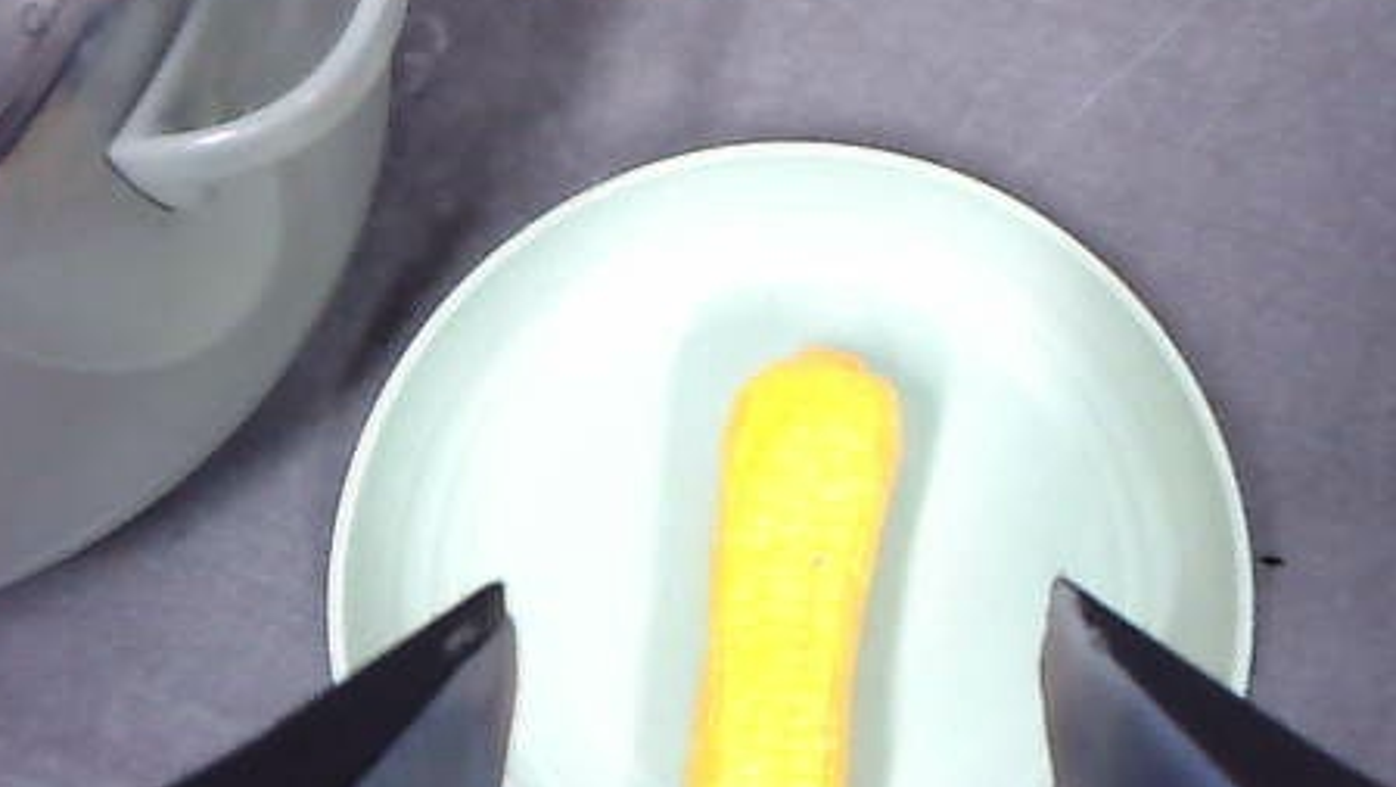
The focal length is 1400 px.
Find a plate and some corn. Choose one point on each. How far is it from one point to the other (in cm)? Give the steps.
Plate: pixel (533, 458), depth: about 32.8 cm
Corn: pixel (816, 427), depth: about 29.4 cm
Difference across the image: about 6.6 cm
Depth difference = 32.8 - 29.4 = 3.4 cm
Straight-line distance = sqrt(difference across the image^2 + depth difference^2) = sqrt(6.6^2 + 3.4^2) = 7.4 cm
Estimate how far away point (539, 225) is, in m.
0.322
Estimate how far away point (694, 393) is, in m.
0.333
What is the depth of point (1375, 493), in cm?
33.1
